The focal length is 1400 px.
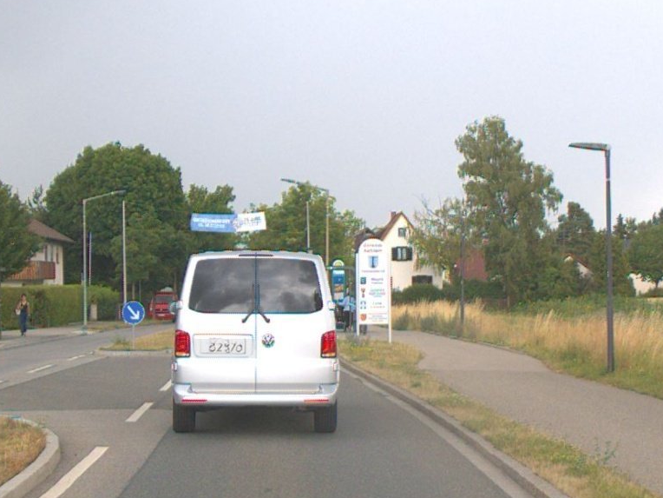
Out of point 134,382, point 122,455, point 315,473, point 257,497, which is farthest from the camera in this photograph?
point 134,382

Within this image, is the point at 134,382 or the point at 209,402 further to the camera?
the point at 134,382

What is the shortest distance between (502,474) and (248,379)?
11.7 ft

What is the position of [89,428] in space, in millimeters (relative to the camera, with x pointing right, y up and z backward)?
(-2820, -1984, -16210)

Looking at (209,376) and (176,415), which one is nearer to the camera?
(209,376)

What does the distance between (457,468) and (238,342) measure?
3293 millimetres

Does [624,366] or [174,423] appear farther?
[624,366]

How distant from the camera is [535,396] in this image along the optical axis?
21.3 metres

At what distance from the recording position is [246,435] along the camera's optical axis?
49.5 feet

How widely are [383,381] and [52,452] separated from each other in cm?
1209

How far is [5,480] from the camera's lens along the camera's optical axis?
11.0m

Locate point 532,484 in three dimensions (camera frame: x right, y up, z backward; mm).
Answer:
(1602, -1796, -11199)

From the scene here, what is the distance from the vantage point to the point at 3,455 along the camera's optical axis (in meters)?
12.6

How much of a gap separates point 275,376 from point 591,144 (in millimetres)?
12450

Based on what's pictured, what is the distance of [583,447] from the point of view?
1378 cm

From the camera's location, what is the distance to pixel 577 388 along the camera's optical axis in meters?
23.2

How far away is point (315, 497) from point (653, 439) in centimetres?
562

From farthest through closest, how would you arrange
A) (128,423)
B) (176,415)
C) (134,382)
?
(134,382) → (176,415) → (128,423)

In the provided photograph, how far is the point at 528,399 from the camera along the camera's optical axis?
2043 cm

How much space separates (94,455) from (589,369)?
15.1 metres

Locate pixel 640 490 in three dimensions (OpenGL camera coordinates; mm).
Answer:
(2296, -1710, -10437)

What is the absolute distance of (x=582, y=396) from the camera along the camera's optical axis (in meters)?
21.2

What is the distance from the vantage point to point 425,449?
14040 mm
